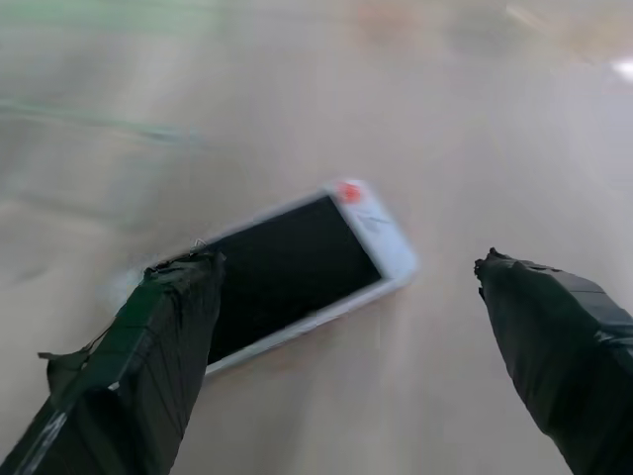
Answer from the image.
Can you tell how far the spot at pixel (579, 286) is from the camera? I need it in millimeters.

69 millimeters

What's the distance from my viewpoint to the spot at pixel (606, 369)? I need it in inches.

2.3 inches

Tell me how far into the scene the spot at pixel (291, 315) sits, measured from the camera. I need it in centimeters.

13.7 centimeters

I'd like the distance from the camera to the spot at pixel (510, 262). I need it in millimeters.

87 millimeters

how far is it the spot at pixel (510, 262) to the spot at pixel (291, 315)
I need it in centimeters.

7.5 centimeters

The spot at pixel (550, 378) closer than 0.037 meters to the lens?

no

